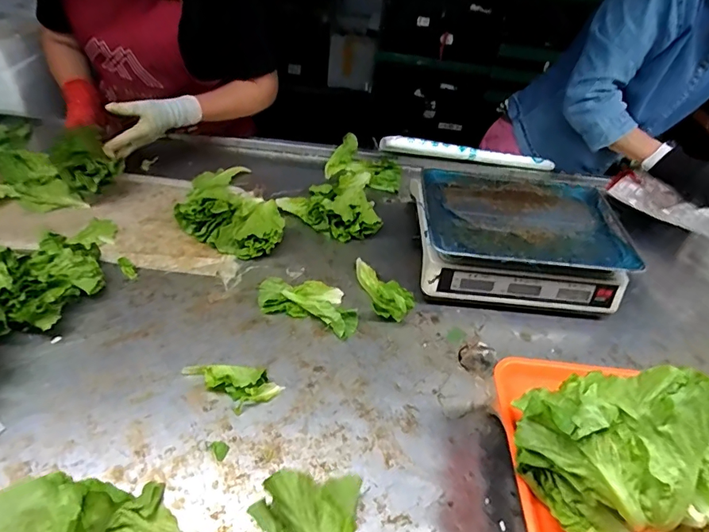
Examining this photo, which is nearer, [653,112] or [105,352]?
[105,352]

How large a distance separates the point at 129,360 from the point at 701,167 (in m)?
1.031

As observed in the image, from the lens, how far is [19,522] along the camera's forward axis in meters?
0.312

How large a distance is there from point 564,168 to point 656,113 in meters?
0.211

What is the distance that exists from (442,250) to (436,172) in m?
0.207

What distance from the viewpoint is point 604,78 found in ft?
3.237

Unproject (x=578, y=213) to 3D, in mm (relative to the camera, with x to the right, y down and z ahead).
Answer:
(392, -92, 809)

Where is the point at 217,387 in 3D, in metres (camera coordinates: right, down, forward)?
(-0.173, 0.154, 0.586)

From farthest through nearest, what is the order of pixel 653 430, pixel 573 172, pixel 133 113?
pixel 573 172, pixel 133 113, pixel 653 430

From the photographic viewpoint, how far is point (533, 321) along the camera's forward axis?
2.440 ft

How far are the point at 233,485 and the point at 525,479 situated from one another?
0.308 m

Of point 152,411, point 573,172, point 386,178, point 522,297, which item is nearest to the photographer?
point 152,411

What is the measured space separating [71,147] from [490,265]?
692 mm

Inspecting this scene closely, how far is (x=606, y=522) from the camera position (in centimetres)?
39.1

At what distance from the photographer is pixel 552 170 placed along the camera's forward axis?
1075mm

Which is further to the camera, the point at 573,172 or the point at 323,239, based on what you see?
the point at 573,172

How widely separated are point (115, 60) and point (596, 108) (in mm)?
995

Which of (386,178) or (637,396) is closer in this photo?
(637,396)

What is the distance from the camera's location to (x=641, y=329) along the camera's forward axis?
74.8 cm

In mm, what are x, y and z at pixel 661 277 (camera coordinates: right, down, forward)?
(567, 21, 852)

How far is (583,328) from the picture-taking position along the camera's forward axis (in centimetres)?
74.2

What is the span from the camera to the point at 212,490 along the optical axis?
1.663 ft

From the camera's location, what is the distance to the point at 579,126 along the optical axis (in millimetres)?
1063
